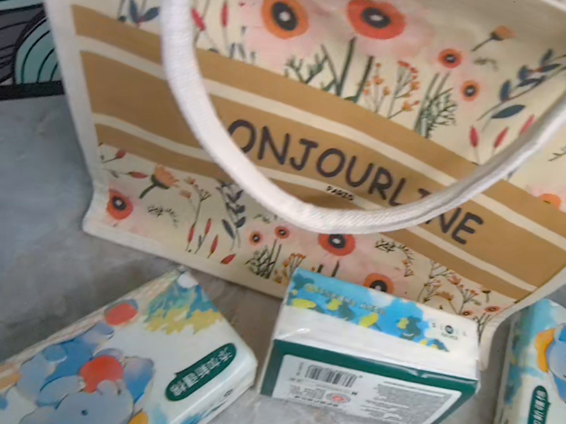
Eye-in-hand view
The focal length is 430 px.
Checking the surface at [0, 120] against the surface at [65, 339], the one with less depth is the surface at [65, 339].
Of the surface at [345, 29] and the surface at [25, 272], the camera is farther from the surface at [25, 272].
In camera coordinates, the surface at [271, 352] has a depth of 28 centimetres.
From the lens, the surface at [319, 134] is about 29 centimetres away.
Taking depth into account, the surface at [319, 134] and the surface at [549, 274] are 20 centimetres apart.
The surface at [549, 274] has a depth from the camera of 29 centimetres.
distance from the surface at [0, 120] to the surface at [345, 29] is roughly 34 centimetres
